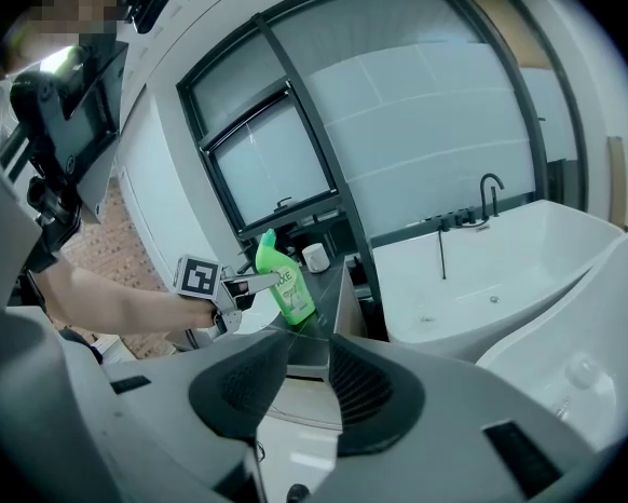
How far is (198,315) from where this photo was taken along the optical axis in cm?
23.3

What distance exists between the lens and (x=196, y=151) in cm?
105.7

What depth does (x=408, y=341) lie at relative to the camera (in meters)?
0.400

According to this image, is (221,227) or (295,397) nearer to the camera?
(295,397)

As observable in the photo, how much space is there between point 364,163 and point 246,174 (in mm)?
869

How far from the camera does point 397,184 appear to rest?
0.951m

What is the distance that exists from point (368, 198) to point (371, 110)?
0.569 metres

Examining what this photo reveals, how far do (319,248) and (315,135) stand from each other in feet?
2.517

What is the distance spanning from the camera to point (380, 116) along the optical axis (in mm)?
801

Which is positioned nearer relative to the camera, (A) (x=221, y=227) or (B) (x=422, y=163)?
(B) (x=422, y=163)

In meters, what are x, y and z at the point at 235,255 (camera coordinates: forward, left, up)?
(1.267, 0.647, -0.030)

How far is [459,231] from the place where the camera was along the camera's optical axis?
81.4 cm

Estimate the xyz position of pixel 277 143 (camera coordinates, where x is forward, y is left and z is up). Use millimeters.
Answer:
(999, 248, 756)

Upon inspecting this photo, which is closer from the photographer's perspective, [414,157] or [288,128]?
[414,157]

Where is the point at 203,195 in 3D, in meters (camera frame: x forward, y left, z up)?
(1.077, 0.851, 0.433)

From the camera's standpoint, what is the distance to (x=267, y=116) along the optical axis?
0.929m

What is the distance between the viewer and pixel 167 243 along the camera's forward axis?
122.7cm

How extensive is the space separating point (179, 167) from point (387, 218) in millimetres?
1542

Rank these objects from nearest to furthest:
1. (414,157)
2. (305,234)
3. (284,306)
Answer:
(284,306)
(414,157)
(305,234)

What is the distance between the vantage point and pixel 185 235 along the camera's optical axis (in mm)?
1098

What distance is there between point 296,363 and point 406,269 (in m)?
0.865

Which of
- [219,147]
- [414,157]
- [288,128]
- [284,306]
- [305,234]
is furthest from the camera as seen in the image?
[305,234]

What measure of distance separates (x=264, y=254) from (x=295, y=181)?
896mm
